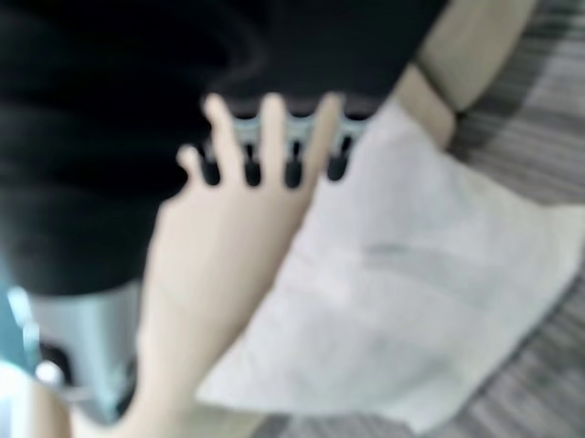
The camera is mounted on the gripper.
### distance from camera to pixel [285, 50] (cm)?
7.6

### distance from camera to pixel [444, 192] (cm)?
33.0

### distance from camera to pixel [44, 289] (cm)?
8.3

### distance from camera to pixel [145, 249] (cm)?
11.3

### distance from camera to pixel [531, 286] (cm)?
35.5

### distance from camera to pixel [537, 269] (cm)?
35.5

